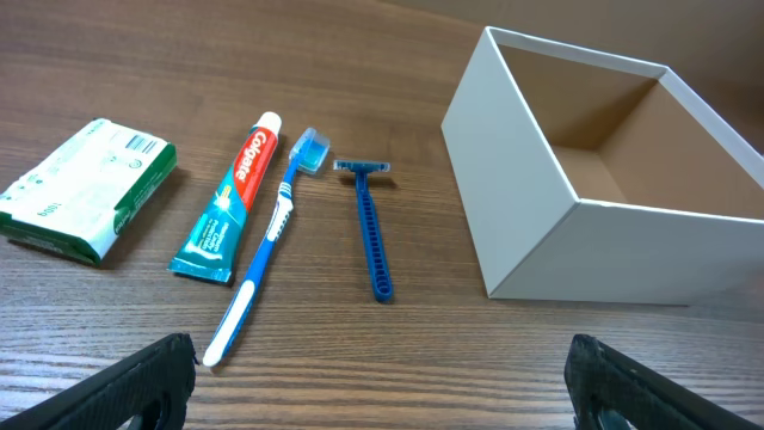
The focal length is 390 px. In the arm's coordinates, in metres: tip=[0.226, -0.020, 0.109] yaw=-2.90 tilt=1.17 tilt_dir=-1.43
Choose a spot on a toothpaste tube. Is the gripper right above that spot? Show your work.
Toothpaste tube: at (203, 260)
Where the gripper would land: below the picture
Gap right in the picture ≈ -0.078 m
Gap up in the picture ≈ 0.087 m
Picture right, in the arm's axes = (cos(yaw), sin(yaw)) = (cos(-2.90), sin(-2.90)) = (-0.971, -0.239)
Picture up, in the arm's axes = (-sin(yaw), cos(yaw)) = (0.239, -0.971)
Move = gap right × picture right + gap up × picture up = -0.078 × (-0.971, -0.239) + 0.087 × (0.239, -0.971) = (0.097, -0.066) m
Goal = tip + move = (0.226, -0.020) + (0.097, -0.066) = (0.323, -0.086) m
Length of the move = √(0.097² + (-0.066)²) = 0.117 m
Lined up (within 0.02 m)? 0.117 ≥ 0.02, so no
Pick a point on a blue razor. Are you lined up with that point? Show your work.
Blue razor: at (362, 167)
Where the gripper would land: below the picture
Gap right in the picture ≈ 0.009 m
Gap up in the picture ≈ 0.183 m
Picture right, in the arm's axes = (cos(yaw), sin(yaw)) = (cos(-2.90), sin(-2.90)) = (-0.971, -0.239)
Picture up, in the arm's axes = (-sin(yaw), cos(yaw)) = (0.239, -0.971)
Move = gap right × picture right + gap up × picture up = 0.009 × (-0.971, -0.239) + 0.183 × (0.239, -0.971) = (0.035, -0.180) m
Goal = tip + move = (0.226, -0.020) + (0.035, -0.180) = (0.261, -0.200) m
Length of the move = √(0.035² + (-0.180)²) = 0.183 m
Lined up (within 0.02 m)? 0.183 ≥ 0.02, so no
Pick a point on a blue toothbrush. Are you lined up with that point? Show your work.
Blue toothbrush: at (308, 153)
Where the gripper would land: below the picture
Gap right in the picture ≈ -0.032 m
Gap up in the picture ≈ 0.192 m
Picture right, in the arm's axes = (cos(yaw), sin(yaw)) = (cos(-2.90), sin(-2.90)) = (-0.971, -0.239)
Picture up, in the arm's axes = (-sin(yaw), cos(yaw)) = (0.239, -0.971)
Move = gap right × picture right + gap up × picture up = -0.032 × (-0.971, -0.239) + 0.192 × (0.239, -0.971) = (0.077, -0.179) m
Goal = tip + move = (0.226, -0.020) + (0.077, -0.179) = (0.303, -0.199) m
Length of the move = √(0.077² + (-0.179)²) = 0.195 m
Lined up (within 0.02 m)? 0.195 ≥ 0.02, so no
